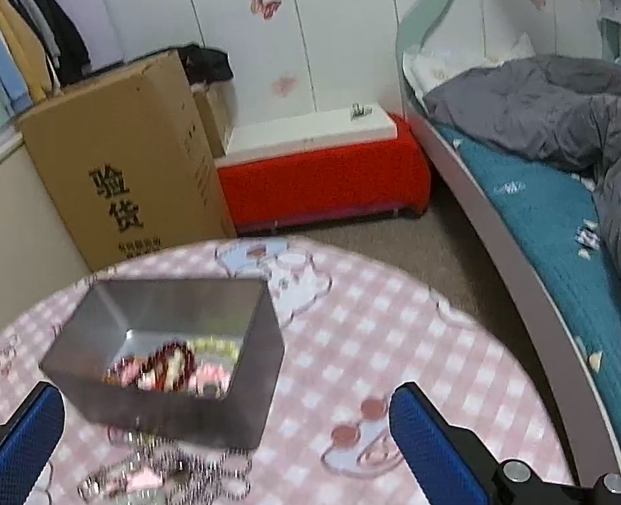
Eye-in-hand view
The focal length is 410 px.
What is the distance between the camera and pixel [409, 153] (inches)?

56.0 inches

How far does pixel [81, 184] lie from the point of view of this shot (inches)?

40.2 inches

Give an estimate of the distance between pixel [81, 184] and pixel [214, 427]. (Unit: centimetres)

104.9 centimetres

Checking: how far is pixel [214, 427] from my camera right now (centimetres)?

21.3 centimetres

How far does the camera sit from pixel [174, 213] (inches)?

44.2 inches

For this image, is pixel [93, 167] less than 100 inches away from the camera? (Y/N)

Y

